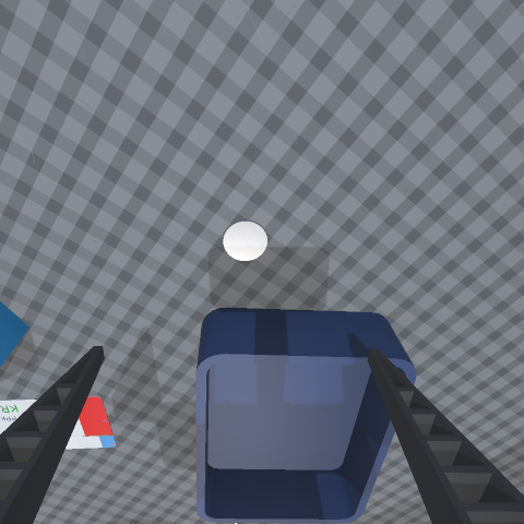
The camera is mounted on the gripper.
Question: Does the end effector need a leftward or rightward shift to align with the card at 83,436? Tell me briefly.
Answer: The card at 83,436? left.

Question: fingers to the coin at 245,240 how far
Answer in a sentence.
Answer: That's about 65 mm.

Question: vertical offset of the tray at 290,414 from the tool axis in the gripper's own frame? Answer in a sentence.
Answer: Move 110 mm down.

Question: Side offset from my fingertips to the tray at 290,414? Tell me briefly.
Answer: 36 mm right.

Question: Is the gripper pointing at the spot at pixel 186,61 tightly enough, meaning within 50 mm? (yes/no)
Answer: No.

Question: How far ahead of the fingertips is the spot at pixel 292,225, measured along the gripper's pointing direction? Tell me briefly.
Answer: Approx. 62 mm.

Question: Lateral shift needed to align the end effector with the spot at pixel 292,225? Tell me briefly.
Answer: For the spot at pixel 292,225: 28 mm right.

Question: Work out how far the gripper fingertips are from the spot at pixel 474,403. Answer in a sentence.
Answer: The spot at pixel 474,403 is 210 mm away.

